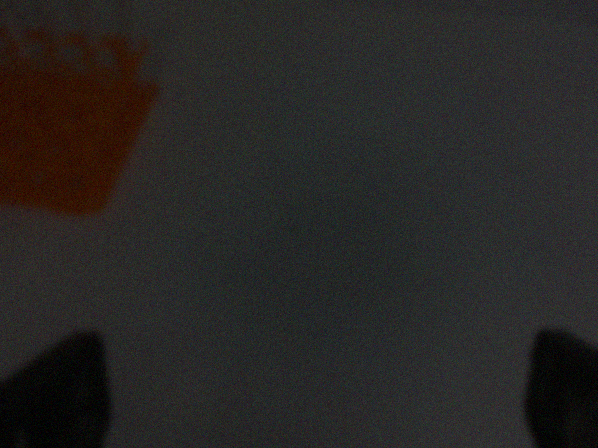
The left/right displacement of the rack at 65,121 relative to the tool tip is 18cm left.
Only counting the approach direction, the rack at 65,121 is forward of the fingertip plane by 37cm.
